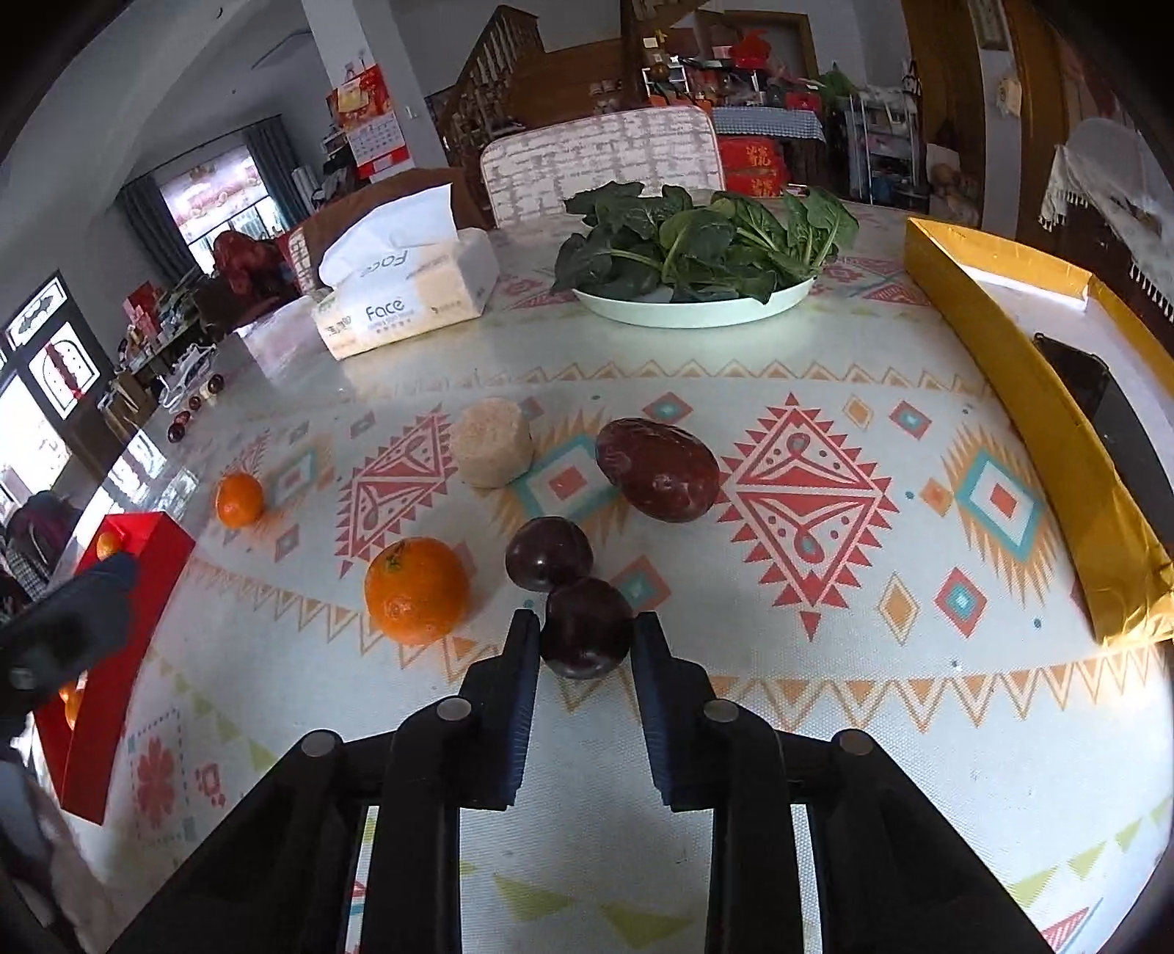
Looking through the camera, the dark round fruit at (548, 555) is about 132 mm away.
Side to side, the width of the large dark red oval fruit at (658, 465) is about 30 mm.
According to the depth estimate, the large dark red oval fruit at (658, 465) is 140 mm from the camera.
